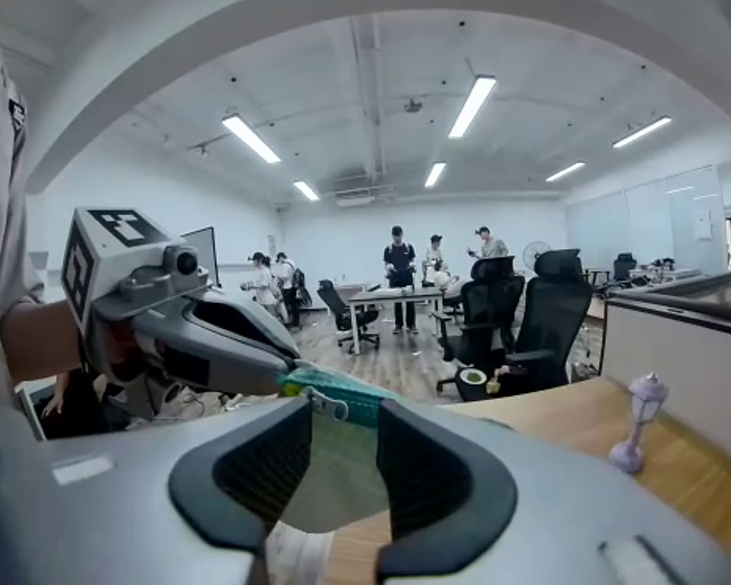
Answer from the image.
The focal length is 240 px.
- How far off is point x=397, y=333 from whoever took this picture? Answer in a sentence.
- From where the picture was taken, point x=397, y=333 is about 3.98 metres away.
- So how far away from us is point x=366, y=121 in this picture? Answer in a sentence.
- The distance between the camera and point x=366, y=121 comes out to 3.21 metres.
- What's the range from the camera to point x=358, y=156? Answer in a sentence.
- Judging by eye, point x=358, y=156 is 4.35 metres from the camera.
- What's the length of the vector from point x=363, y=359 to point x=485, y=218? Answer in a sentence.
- distance from point x=363, y=359 to point x=485, y=218 is roughly 4.81 metres
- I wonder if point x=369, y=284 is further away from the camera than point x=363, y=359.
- Yes
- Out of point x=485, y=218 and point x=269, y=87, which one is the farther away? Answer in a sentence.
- Of point x=485, y=218 and point x=269, y=87, the more remote from the camera is point x=485, y=218.
